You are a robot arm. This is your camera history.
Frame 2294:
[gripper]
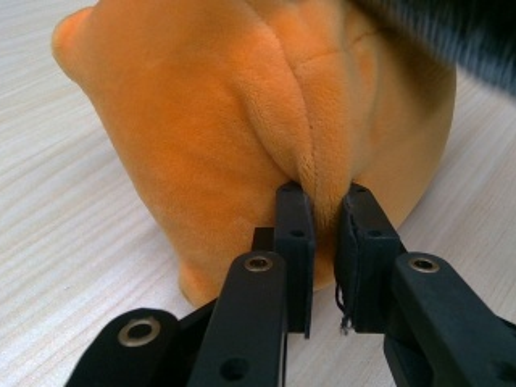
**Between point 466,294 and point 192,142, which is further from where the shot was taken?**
point 192,142

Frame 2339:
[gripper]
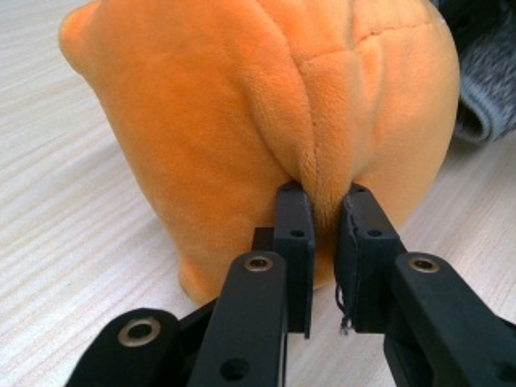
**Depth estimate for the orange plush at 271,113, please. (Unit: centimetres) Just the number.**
8.2

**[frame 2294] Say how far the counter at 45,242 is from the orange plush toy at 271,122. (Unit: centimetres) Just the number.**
13.3

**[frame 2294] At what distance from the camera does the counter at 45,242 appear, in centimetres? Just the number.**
16.5

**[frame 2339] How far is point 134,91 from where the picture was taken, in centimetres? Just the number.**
9.3

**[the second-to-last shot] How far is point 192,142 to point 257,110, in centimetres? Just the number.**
2.0

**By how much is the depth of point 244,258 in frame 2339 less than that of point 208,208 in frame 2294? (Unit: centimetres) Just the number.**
2.7

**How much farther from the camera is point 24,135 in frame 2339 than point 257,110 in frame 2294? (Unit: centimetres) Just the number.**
12.0

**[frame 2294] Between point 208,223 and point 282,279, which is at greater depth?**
point 208,223

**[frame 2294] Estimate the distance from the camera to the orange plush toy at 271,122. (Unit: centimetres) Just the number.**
8.4

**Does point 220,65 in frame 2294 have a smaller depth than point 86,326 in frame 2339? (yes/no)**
yes

